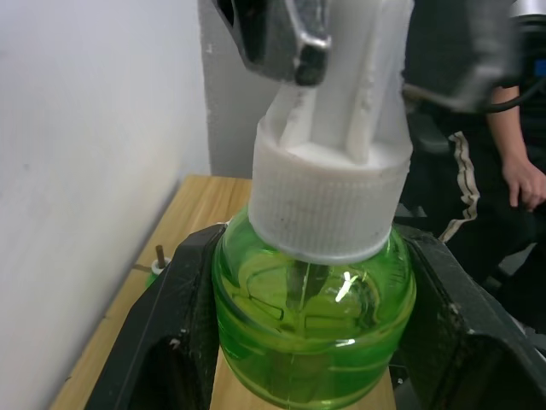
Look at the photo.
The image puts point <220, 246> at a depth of 7 centimeters.
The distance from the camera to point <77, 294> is 32 centimeters.
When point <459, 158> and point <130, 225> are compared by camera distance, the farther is point <459, 158>.
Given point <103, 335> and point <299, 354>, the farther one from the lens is point <103, 335>.
